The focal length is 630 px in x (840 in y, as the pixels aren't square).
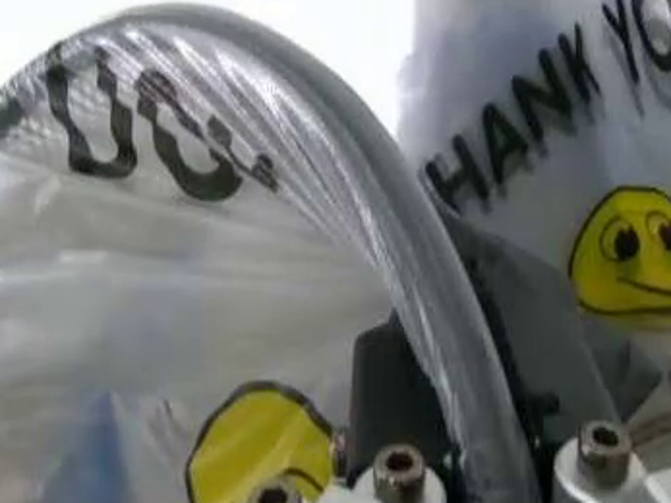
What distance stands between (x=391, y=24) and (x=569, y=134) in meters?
0.127

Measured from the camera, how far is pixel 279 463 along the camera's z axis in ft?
0.470

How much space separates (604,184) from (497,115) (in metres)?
0.065

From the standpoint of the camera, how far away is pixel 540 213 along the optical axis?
347 millimetres

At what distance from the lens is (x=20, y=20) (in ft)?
2.400

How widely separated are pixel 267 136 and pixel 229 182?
0.78 inches

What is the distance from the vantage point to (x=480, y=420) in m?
0.096

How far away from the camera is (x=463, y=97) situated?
33.3cm

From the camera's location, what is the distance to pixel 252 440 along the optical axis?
0.476 feet

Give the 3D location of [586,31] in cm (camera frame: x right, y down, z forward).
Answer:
(12.4, -8.0, 30.3)

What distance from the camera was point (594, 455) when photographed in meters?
0.085

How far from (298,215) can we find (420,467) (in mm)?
71

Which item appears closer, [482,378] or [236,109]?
[482,378]

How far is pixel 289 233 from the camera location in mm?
154

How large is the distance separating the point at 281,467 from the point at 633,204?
25.0 centimetres

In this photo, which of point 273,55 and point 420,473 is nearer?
point 420,473

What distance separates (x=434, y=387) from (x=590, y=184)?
27.0 cm

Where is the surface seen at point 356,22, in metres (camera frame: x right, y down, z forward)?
(0.016, -0.113, 0.423)

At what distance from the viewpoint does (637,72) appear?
0.265 metres

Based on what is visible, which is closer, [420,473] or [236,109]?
[420,473]

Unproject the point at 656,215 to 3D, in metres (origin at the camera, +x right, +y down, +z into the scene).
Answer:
(0.163, -0.013, 0.306)
